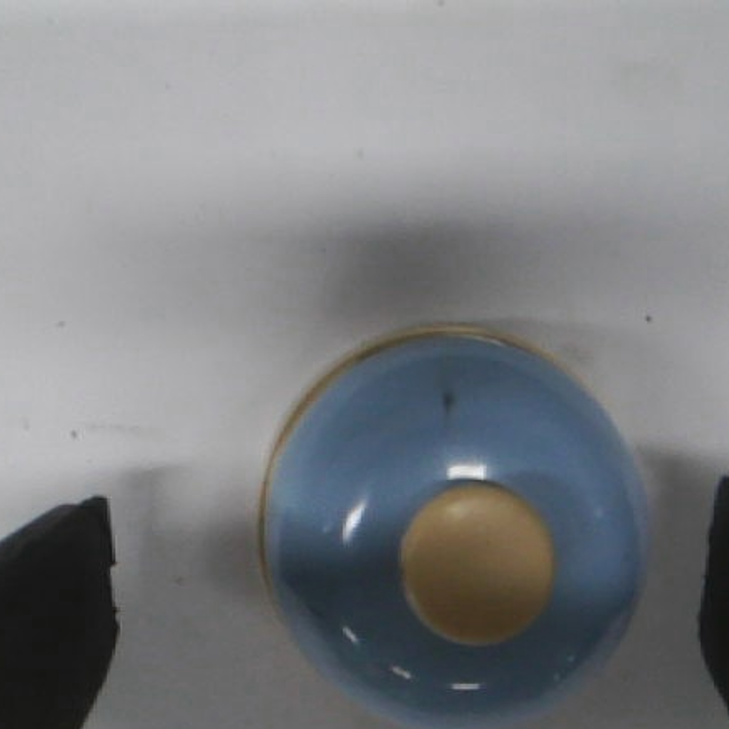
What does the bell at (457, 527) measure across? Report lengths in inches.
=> 2.2 inches
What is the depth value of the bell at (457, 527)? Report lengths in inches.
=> 4.2 inches
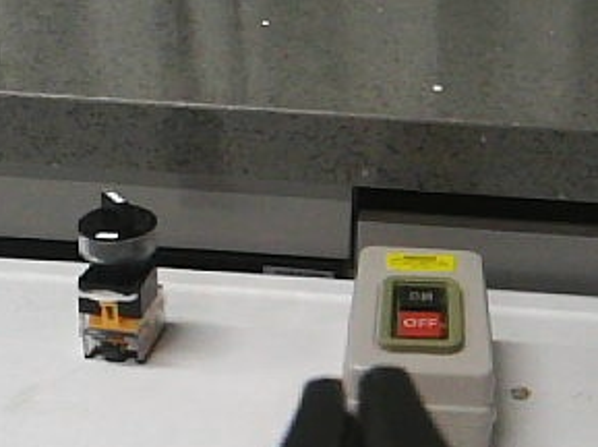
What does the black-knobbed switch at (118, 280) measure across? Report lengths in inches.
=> 1.3 inches
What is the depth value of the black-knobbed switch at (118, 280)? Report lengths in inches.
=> 17.5 inches
